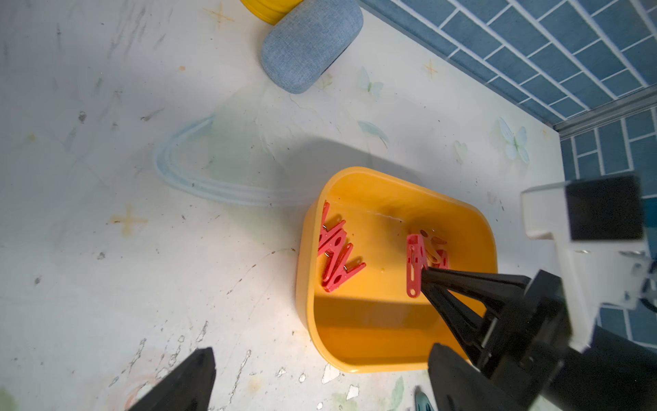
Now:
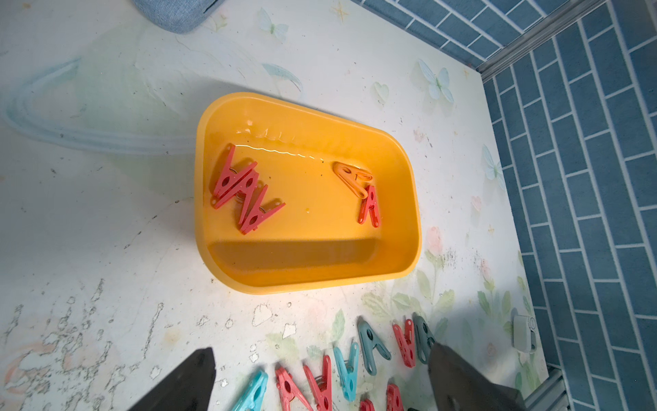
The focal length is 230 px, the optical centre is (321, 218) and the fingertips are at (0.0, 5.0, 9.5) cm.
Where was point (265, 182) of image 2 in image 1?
[350, 241]
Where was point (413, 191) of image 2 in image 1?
[495, 266]
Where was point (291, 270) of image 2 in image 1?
[362, 331]
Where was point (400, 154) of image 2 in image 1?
[486, 228]
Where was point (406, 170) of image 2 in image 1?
[489, 244]
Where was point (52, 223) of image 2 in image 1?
[176, 264]
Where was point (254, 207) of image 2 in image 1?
[339, 266]
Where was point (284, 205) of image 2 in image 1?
[365, 265]
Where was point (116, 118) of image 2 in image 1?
[235, 170]
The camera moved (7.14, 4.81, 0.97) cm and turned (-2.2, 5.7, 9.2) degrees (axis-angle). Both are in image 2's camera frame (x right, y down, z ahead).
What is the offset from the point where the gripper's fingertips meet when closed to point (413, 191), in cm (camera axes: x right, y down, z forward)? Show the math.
Match in image 1: (495, 266)
Lens distortion: small
Corrected for the turn = (495, 266) rotated by (2.2, -5.7, -9.2) degrees = (465, 229)
Parallax in x = 465 - 413 = 52 px
Pixels from centre = 465 - 321 = 144 px
Depth = (focal length × move right - pixels from centre × move ahead) / parallax = (230 × 7.14 - 144 × 0.97) / 52 = (1642.2 - 139.68) / 52 = 1502.52 / 52 = 28.9 cm
Right of the camera ≈ 11.5 cm
Down from the camera ≈ -3.1 cm
From the fingertips = (right, down, depth) - fingertips = (11.5, -3.1, 28.9) - (0.0, 5.0, 9.5) = (11.5, -8.1, 19.4) cm
Between the fingers? no
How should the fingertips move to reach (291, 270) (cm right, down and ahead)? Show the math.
Match in image 1: (362, 331)
Lens distortion: small
Corrected for the turn = (362, 331) rotated by (2.2, -5.7, -9.2) degrees = (354, 313)
Parallax in x = 354 - 291 = 63 px
Pixels from centre = 354 - 321 = 33 px
Depth = (focal length × move right - pixels from centre × move ahead) / parallax = (230 × 7.14 - 33 × 0.97) / 63 = (1642.2 - 32.01) / 63 = 1610.19 / 63 = 25.6 cm
Right of the camera ≈ -3.4 cm
Down from the camera ≈ 5.4 cm
From the fingertips = (right, down, depth) - fingertips = (-3.4, 5.4, 25.6) - (0.0, 5.0, 9.5) = (-3.4, 0.4, 16.1) cm
Between the fingers? no
